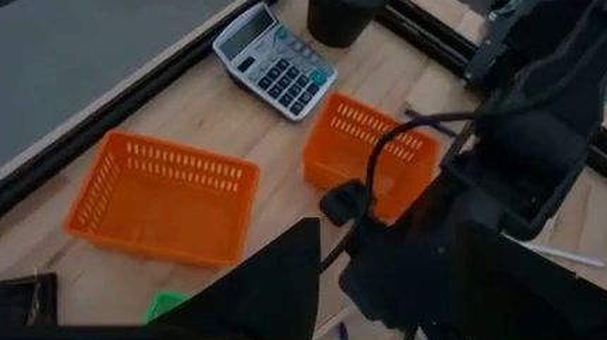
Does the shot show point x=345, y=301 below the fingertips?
Yes

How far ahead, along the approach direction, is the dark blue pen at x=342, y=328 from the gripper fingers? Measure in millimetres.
294 millimetres

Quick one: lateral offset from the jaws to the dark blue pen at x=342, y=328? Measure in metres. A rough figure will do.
Left by 0.02 metres

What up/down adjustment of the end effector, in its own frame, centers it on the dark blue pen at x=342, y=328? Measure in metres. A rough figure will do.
Down by 0.27 metres

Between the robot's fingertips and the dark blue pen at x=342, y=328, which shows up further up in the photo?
The robot's fingertips

